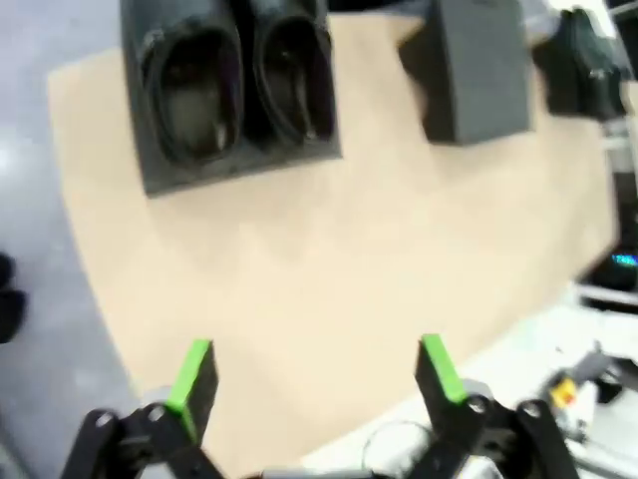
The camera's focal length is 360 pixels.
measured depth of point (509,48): 46.0 centimetres
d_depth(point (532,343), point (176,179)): 53.3 centimetres
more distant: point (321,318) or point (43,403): Point (43,403)
